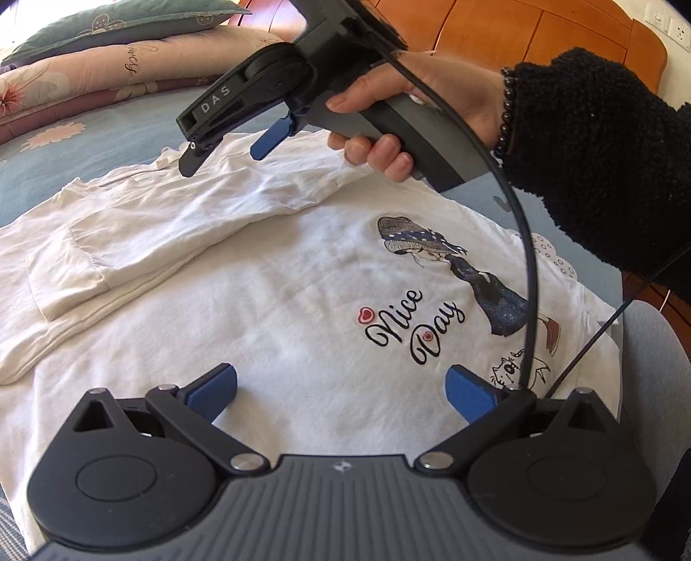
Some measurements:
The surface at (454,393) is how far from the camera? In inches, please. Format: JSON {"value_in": 5.2}
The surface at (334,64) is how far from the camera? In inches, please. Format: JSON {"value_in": 6.0}
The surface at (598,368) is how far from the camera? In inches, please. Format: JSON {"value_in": 8.0}
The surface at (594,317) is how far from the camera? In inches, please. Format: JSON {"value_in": 9.8}
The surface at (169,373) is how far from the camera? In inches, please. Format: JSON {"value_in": 5.6}
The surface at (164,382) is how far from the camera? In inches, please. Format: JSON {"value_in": 5.4}
